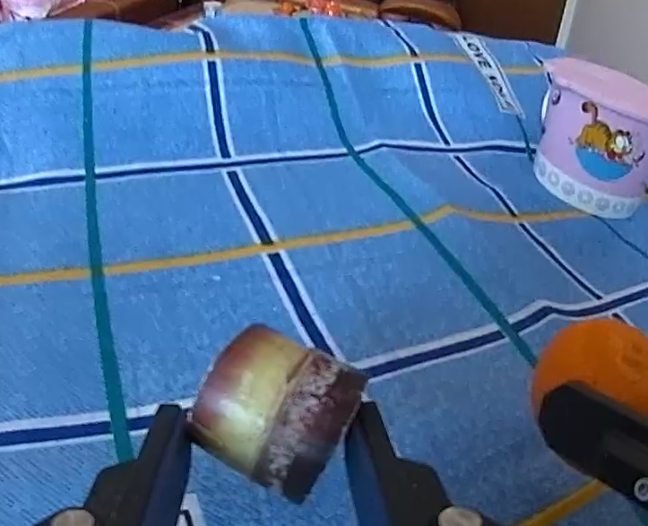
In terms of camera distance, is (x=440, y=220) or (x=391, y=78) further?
(x=391, y=78)

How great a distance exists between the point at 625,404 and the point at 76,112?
11.79 inches

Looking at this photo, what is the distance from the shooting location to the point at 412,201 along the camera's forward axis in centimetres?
29.1

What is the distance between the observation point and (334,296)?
22.8 centimetres

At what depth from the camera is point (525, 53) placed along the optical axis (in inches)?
17.91

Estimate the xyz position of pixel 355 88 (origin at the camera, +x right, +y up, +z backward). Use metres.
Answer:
(0.023, 0.119, -0.363)

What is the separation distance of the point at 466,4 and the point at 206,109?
4.061 metres

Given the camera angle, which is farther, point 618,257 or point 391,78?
point 391,78

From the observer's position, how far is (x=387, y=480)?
89mm

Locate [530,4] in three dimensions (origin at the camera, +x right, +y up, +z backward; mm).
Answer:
(1617, 1964, -3664)

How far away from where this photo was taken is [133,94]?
30.2 cm

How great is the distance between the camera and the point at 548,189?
14.08 inches

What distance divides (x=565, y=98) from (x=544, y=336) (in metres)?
0.184

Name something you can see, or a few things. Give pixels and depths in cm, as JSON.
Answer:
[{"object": "blue checked cloth", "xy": [104, 224], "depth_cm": 24.4}, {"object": "orange", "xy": [610, 372], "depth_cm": 12.5}]

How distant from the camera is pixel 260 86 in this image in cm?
33.0

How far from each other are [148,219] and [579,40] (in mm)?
4256

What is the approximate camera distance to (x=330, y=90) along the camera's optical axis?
354 mm

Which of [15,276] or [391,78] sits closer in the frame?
[15,276]
